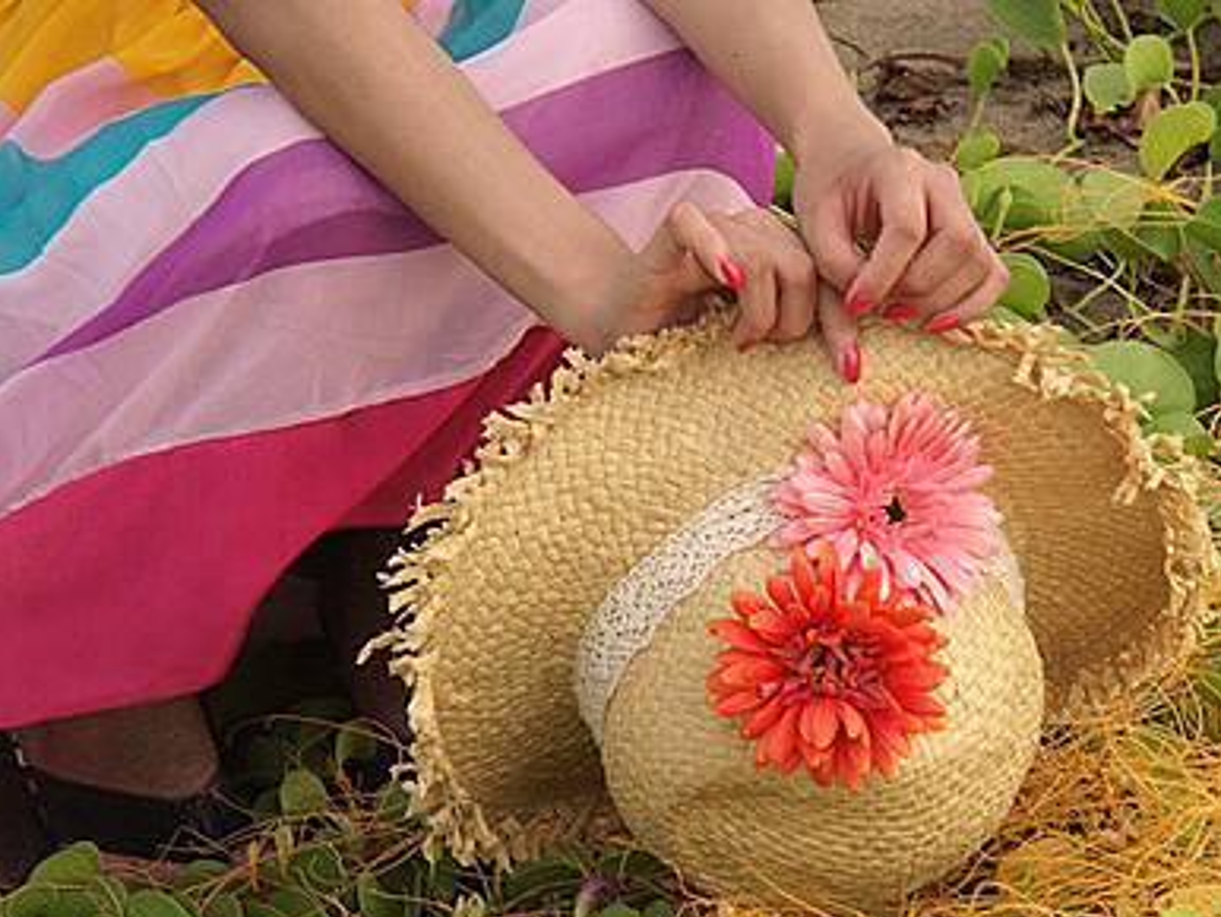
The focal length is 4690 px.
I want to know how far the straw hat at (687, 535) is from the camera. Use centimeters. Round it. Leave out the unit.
206

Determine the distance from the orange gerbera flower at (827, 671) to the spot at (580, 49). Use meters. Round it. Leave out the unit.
0.40

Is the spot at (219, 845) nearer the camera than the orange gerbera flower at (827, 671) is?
nope

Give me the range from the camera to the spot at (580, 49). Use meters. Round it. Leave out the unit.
2.24

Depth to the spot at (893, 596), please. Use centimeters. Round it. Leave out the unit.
201

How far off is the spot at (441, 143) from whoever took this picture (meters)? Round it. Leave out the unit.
2.14

